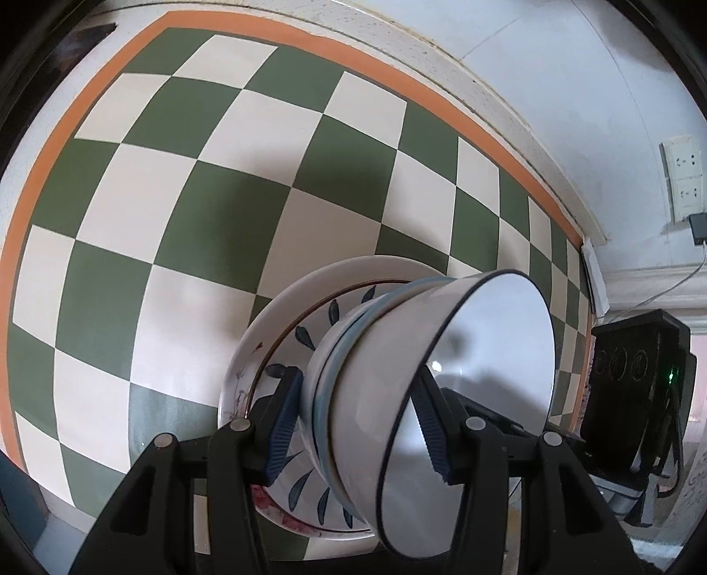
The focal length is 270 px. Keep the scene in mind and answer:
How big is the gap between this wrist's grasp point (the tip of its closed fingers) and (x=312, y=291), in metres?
0.04

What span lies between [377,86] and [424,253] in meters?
0.17

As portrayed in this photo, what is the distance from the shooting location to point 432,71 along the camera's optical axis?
23.2 centimetres

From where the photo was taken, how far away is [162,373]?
0.426 ft

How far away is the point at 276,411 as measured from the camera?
84 mm

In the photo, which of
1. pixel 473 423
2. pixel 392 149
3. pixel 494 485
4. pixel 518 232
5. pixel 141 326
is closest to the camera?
pixel 494 485

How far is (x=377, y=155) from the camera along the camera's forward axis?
19.9 cm

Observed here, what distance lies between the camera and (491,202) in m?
0.26

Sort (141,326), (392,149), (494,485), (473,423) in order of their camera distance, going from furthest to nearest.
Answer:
(392,149)
(141,326)
(473,423)
(494,485)

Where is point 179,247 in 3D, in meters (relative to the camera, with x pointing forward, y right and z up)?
(0.138, -0.108, 0.032)

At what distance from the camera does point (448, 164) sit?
9.20 inches

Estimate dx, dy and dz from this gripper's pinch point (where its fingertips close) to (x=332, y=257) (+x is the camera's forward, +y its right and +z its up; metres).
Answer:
(0.050, -0.016, 0.063)

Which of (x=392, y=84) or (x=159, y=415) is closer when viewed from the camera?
(x=159, y=415)

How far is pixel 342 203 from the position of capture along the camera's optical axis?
18.5 cm

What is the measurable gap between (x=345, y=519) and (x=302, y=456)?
0.181 feet

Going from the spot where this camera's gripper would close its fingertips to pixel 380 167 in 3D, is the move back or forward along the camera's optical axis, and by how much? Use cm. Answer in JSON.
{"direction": "forward", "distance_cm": 6.9}

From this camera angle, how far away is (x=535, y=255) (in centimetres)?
29.9

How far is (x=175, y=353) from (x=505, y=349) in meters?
0.19

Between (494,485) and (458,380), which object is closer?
(494,485)

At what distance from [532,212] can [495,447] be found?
356 millimetres

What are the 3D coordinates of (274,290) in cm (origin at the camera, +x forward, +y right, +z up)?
(16.3, -5.1, 0.6)

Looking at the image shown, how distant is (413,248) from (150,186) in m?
0.20

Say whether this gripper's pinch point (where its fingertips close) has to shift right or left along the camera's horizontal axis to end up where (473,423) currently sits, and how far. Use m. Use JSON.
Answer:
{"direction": "right", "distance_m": 0.036}

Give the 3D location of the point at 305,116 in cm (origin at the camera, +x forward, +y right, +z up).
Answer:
(17.4, -4.0, 14.3)

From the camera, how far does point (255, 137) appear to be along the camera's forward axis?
0.16 meters

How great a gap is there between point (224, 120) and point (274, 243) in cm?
10.5

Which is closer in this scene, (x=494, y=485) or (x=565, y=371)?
(x=494, y=485)
